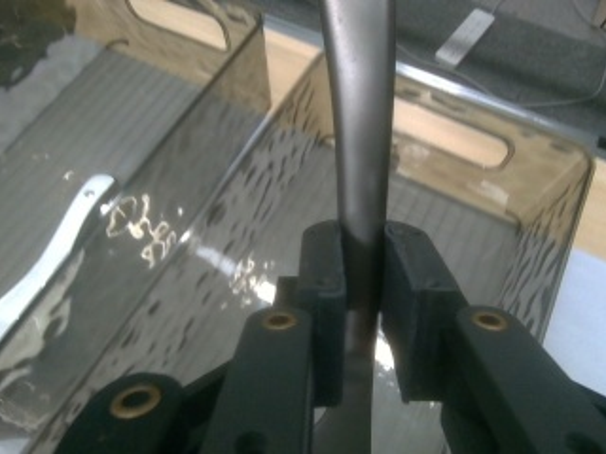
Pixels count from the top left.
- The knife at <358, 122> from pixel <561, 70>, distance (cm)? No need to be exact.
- 146 centimetres
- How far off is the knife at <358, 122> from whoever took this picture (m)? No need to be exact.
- 0.09 metres
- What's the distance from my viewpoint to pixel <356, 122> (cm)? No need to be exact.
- 9 centimetres
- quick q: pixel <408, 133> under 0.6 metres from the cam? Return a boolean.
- true
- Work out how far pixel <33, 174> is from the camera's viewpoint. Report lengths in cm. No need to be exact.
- 29 centimetres
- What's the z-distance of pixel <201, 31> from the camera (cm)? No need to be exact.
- 29 centimetres
